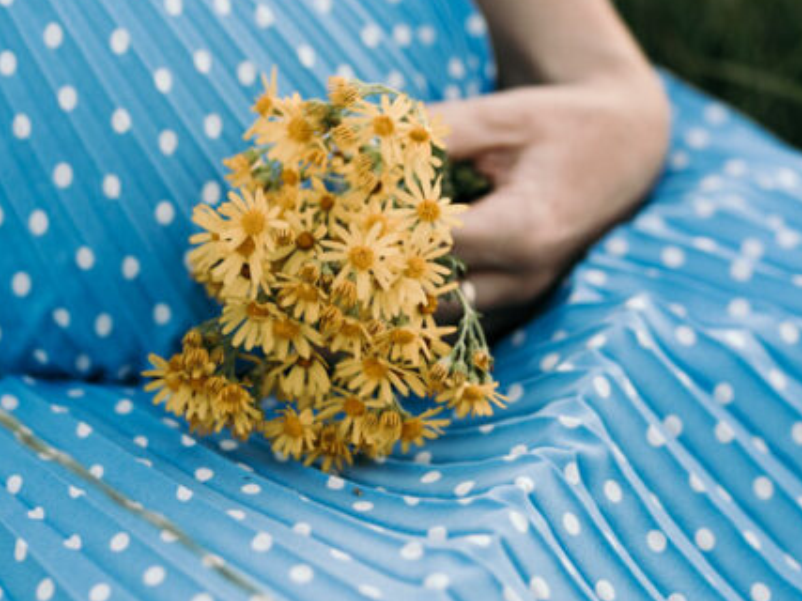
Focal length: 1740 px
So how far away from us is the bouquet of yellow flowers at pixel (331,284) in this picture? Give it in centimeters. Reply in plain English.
In this image, the depth of the bouquet of yellow flowers at pixel (331,284) is roughly 55.3 centimeters.

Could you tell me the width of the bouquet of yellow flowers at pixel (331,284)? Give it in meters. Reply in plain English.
The bouquet of yellow flowers at pixel (331,284) is approximately 0.122 meters in width.

